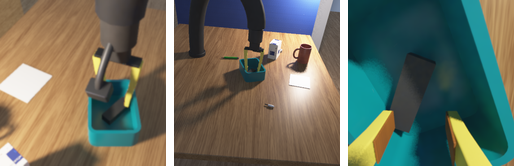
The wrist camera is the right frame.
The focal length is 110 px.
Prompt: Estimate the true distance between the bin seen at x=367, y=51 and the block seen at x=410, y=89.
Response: Approx. 0.053 m

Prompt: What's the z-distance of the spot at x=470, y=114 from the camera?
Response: Approx. 0.121 m

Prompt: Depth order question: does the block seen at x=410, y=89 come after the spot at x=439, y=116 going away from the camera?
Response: No

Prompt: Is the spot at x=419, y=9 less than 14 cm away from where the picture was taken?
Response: Yes

